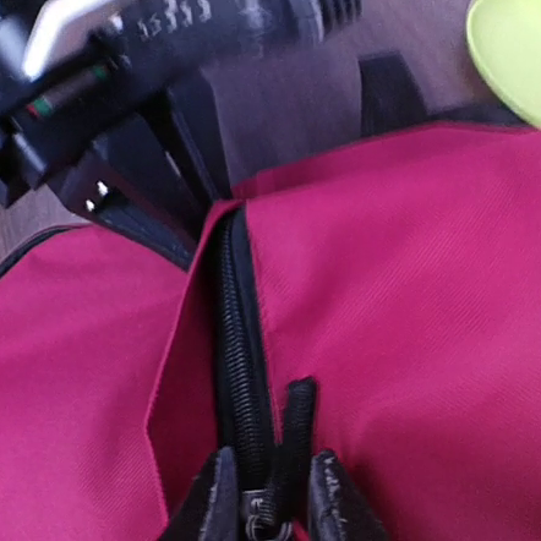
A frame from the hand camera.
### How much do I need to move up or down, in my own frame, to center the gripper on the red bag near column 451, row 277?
0.039 meters up

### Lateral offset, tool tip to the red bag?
0.046 meters right

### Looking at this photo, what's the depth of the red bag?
0.100 meters

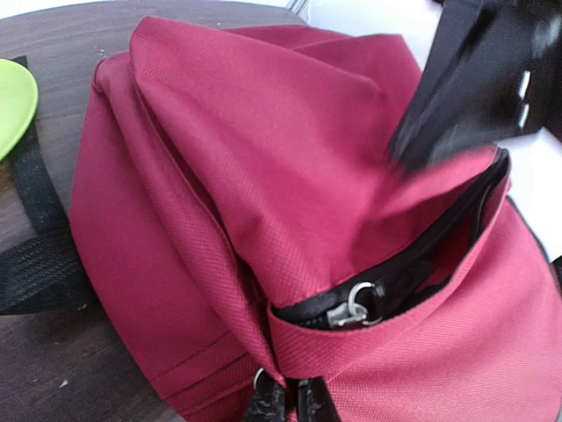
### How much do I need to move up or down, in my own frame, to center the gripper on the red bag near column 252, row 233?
0.047 meters up

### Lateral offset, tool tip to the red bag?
0.012 meters left

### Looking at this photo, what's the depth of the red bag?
0.087 meters

